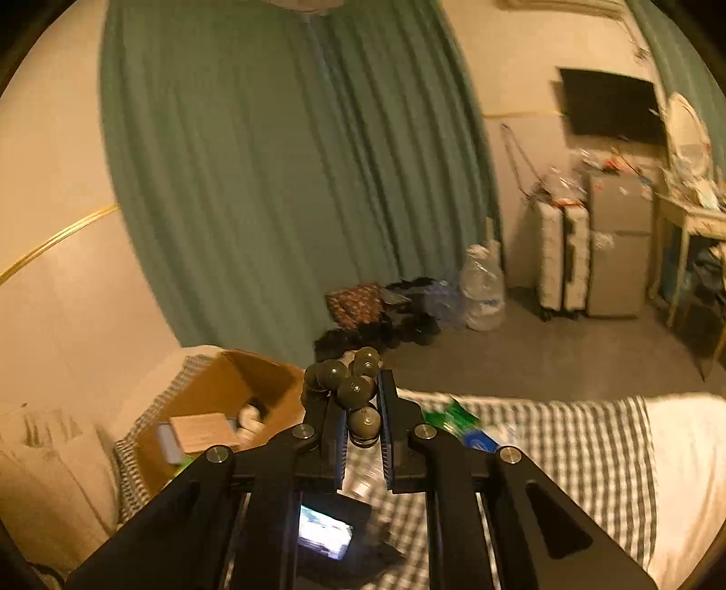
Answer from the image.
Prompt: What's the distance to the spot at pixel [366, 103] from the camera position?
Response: 1.58 m

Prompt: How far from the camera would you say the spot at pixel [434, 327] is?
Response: 1.54 m

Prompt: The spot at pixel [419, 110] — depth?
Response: 1.48 m

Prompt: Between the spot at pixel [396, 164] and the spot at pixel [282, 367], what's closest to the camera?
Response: the spot at pixel [282, 367]

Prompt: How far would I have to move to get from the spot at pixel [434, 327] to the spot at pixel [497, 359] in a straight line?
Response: 0.42 m

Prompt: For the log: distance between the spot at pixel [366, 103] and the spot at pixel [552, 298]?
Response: 1.72 m

